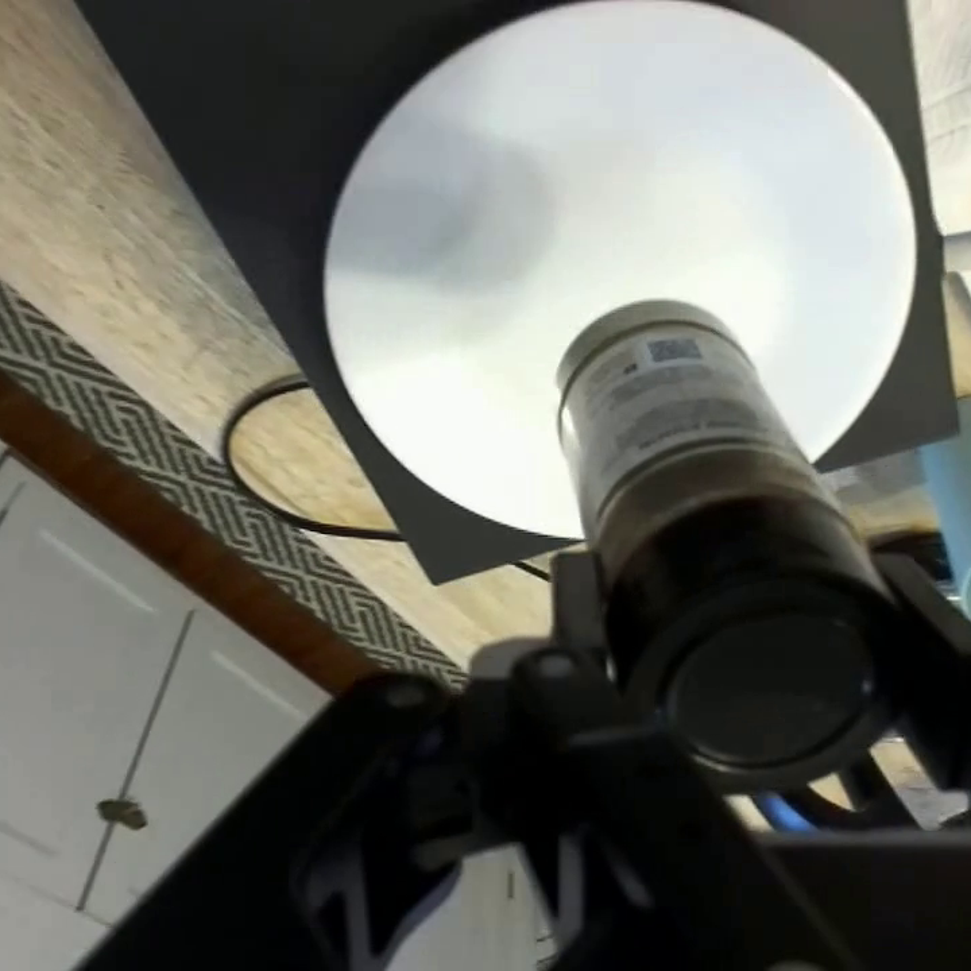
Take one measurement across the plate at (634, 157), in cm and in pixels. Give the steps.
Actual size ≈ 17.0 cm
Edge pixels: (333, 352), (895, 159)
Size in pixels = sqrt((895 - 333)^2 + (352 - 159)^2) = 594 px
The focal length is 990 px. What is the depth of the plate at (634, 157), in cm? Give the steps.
Distance = focal length * actual size / size in pixels = 990 * 17.0 / 594 = 28.3 cm
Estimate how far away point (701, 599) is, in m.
0.139
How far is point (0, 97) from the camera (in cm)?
46.0
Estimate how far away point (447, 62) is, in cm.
24.9
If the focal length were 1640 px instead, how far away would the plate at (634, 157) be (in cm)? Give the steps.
Distance = focal length * actual size / size in pixels = 1640 * 17.0 / 594 = 46.9 cm
